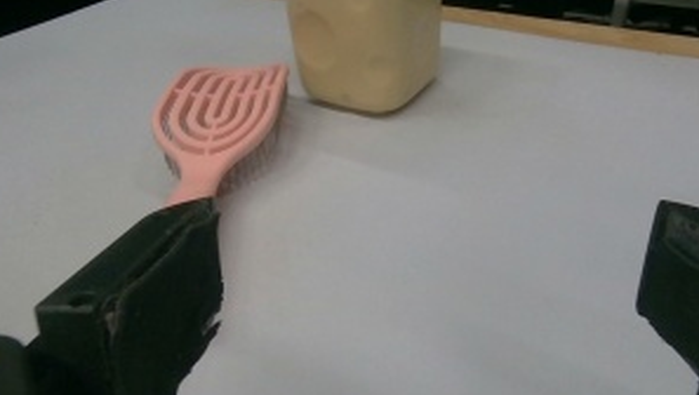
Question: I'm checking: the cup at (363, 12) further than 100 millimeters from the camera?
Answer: yes

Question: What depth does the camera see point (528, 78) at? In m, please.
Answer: ~0.365 meters

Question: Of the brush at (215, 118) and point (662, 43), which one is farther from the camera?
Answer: point (662, 43)

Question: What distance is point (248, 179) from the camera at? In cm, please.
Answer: ~29.9 centimeters

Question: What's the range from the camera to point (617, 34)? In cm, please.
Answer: ~45.3 centimeters

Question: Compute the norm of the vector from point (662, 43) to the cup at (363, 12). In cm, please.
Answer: ~29.7 centimeters

